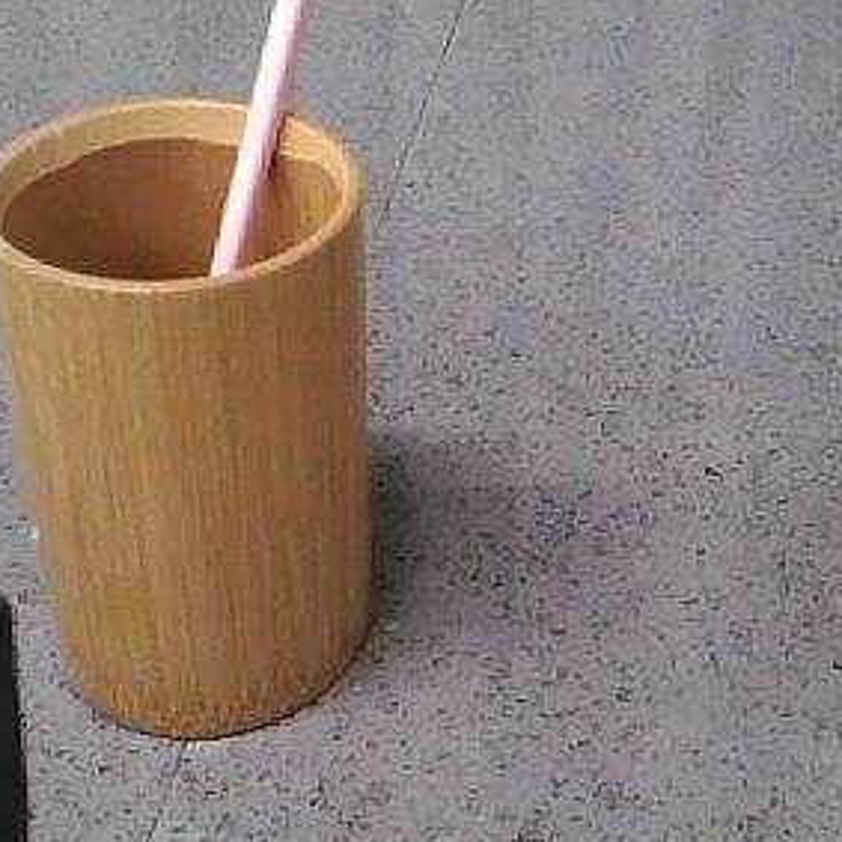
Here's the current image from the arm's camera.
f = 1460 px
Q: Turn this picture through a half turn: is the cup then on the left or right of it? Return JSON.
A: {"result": "right"}
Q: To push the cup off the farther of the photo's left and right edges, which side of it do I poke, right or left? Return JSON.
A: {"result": "left"}
